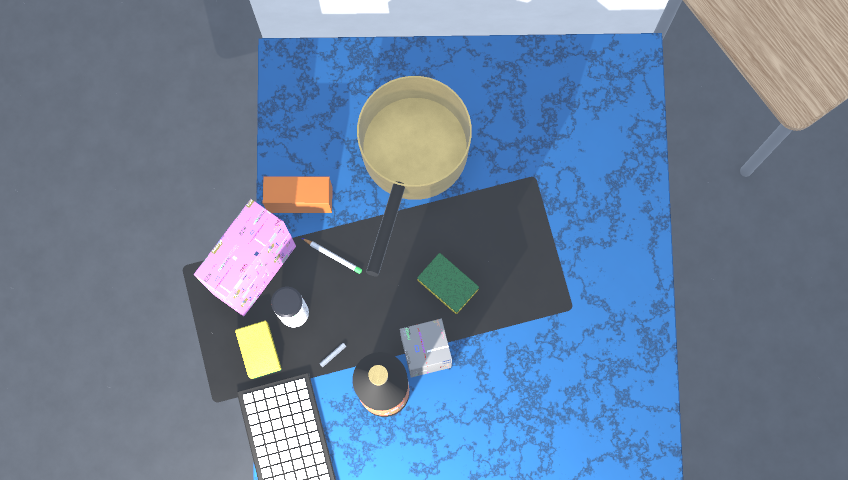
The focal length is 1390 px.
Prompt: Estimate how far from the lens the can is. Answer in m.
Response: 2.34 m

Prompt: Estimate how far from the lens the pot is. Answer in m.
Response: 2.52 m

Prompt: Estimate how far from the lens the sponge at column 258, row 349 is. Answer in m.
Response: 2.42 m

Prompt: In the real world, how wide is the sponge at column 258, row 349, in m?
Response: 0.06 m

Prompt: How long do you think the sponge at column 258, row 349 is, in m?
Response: 0.09 m

